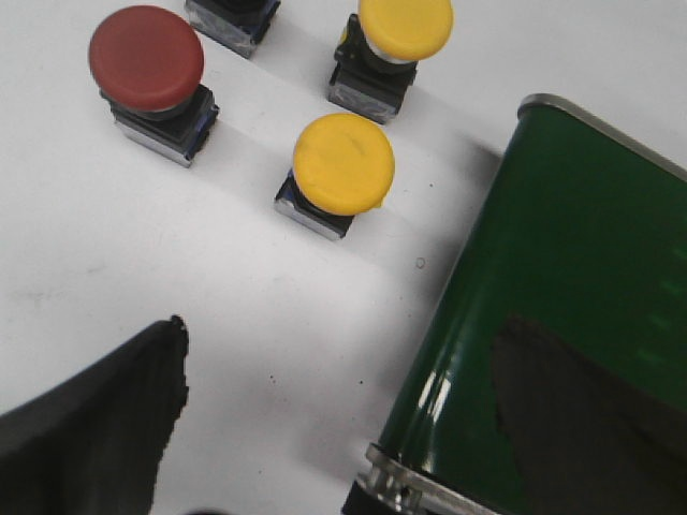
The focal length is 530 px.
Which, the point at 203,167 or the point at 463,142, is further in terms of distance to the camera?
the point at 463,142

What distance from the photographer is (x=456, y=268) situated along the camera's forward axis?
213 mm

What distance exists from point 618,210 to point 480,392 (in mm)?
95

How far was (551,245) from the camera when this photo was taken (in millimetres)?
210

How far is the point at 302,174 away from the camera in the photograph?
192mm

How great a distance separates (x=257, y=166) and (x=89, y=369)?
0.185 meters

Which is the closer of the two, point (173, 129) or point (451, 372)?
point (451, 372)

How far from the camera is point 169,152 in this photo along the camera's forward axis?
0.243 meters

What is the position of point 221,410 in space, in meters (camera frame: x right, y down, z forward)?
(-0.056, 0.080, 0.243)

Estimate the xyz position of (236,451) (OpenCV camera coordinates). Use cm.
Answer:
(-4.9, 9.8, 24.2)

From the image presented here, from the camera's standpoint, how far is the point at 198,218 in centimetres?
25.4

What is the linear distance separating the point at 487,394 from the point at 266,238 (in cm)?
12.5

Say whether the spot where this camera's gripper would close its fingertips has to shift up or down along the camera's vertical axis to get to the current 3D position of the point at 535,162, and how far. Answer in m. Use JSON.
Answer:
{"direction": "up", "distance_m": 0.063}

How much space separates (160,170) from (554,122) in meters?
0.179

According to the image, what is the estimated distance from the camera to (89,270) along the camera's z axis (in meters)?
0.241

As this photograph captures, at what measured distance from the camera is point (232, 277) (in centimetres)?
25.3

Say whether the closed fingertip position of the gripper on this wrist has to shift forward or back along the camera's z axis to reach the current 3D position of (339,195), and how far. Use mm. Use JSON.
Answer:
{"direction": "forward", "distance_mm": 76}

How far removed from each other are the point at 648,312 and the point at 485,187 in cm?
10.3

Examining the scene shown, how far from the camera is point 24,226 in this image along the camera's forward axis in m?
0.238

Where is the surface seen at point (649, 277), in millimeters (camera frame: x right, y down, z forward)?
(124, 17, 216)

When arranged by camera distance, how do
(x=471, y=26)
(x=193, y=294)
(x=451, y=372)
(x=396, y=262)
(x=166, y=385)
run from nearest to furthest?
1. (x=166, y=385)
2. (x=451, y=372)
3. (x=193, y=294)
4. (x=396, y=262)
5. (x=471, y=26)

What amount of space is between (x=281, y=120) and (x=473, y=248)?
120mm

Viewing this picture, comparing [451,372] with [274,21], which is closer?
[451,372]

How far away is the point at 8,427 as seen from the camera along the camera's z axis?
0.069 m

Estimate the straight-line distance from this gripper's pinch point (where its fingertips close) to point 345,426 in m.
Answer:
0.149

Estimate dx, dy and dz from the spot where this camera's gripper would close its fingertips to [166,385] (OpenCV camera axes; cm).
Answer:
(-3.3, -0.5, -1.6)

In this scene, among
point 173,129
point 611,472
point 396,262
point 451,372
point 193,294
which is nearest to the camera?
point 611,472
